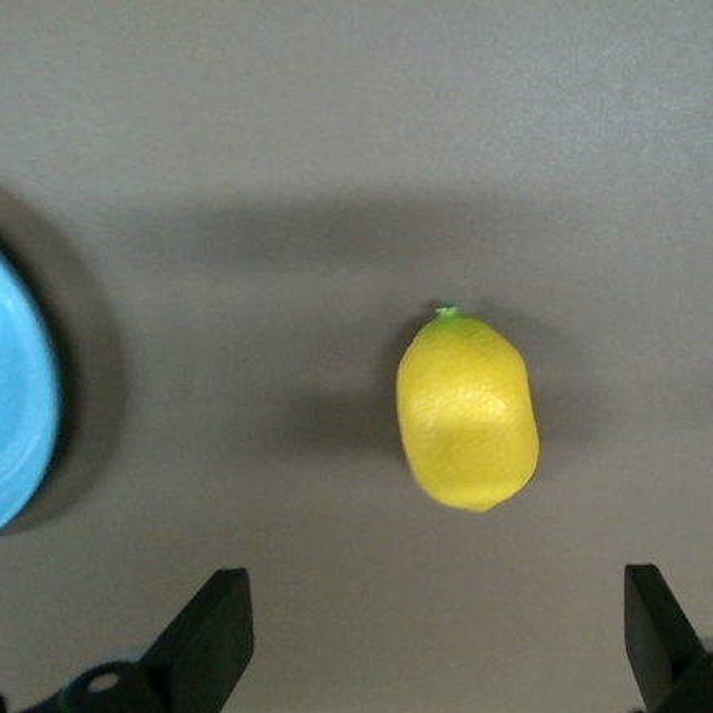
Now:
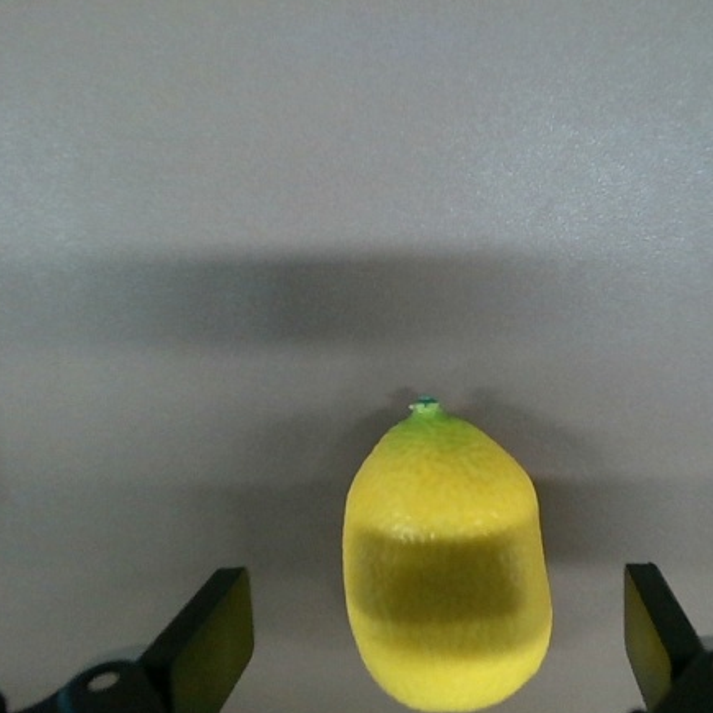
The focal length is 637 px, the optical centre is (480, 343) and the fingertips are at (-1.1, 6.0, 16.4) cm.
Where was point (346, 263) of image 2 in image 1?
[369, 204]
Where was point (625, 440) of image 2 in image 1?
[610, 339]
